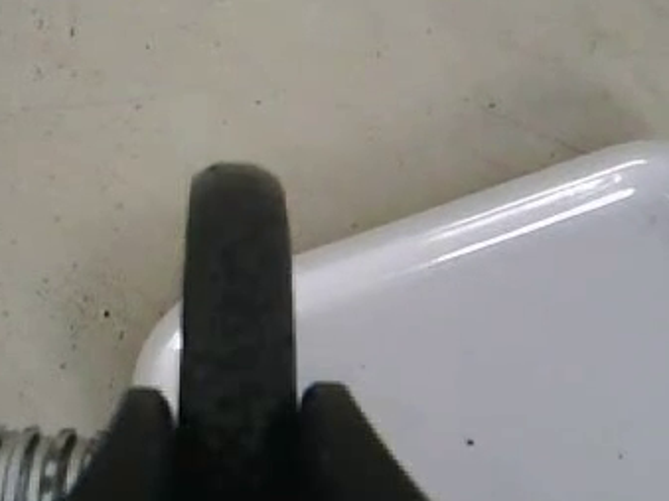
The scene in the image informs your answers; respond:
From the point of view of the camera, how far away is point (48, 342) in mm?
278

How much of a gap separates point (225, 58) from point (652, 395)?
16.7cm

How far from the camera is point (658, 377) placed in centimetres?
31.6

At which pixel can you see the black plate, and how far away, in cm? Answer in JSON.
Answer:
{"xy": [235, 259], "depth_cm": 10.6}

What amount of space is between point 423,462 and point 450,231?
0.228 feet

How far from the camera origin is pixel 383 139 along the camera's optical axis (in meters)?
0.303

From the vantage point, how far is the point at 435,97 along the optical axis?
30.7 centimetres

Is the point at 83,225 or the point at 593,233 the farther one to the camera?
the point at 593,233

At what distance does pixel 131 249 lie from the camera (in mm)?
284

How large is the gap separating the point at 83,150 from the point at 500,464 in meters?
0.156

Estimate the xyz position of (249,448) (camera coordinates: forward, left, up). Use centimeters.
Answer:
(9.9, 0.9, -2.0)

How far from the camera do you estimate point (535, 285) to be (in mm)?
309

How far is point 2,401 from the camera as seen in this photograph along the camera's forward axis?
27.4 centimetres

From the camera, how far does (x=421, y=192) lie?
30.5cm

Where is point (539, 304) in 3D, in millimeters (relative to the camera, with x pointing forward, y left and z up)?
(309, -62, -16)

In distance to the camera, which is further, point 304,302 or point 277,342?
point 304,302

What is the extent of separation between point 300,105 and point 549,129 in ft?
0.262
